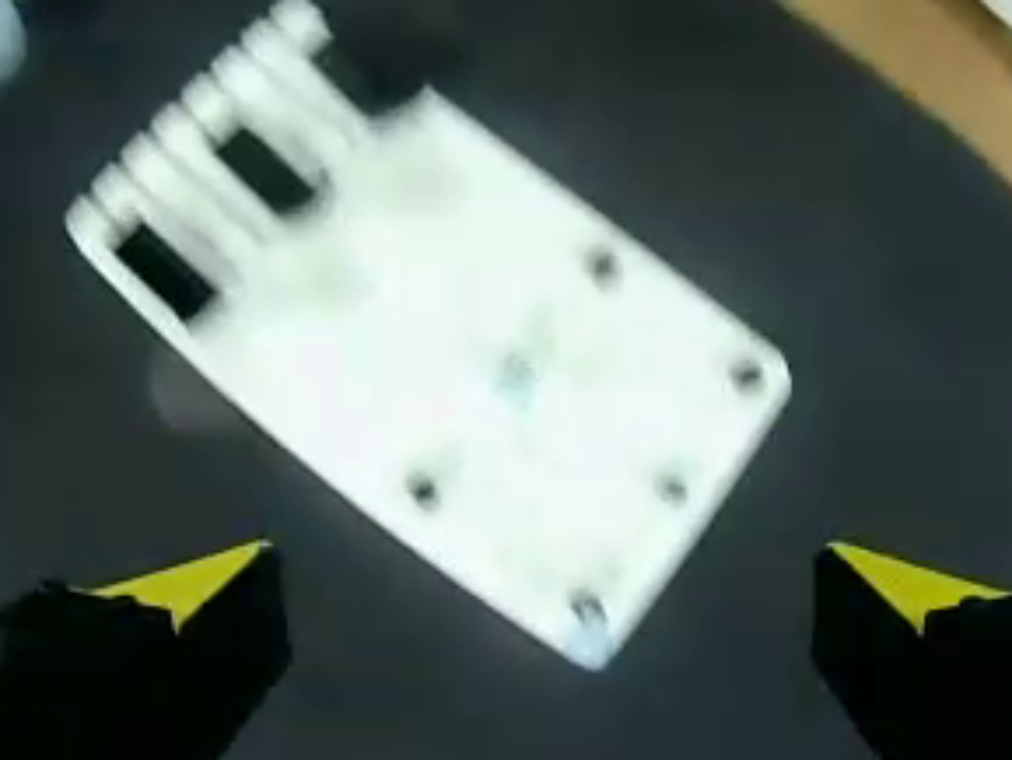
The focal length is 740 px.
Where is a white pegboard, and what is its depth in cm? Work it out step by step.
Position in the image: (463, 348)
Endpoints: (313, 469), (540, 175)
Size in pixels = sqrt((540 - 313)^2 + (469 - 175)^2) = 371 px
Actual size: about 15.8 cm
Distance from the camera = focal length * actual size / size in pixels = 740 * 15.8 / 371 = 31.5 cm
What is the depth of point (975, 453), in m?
0.34
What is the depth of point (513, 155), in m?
0.33
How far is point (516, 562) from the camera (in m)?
0.28
